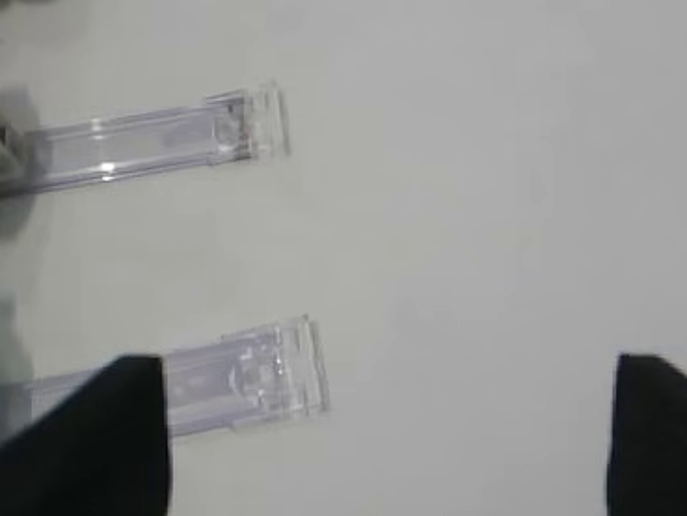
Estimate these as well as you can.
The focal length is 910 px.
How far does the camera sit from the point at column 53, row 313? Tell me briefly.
That's 38.2 centimetres.
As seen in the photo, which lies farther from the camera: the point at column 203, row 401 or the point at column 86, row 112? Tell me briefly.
That's the point at column 86, row 112.
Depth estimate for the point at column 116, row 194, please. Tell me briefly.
It's about 40.9 centimetres away.
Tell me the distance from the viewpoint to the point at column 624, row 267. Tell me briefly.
36.4 centimetres or so.
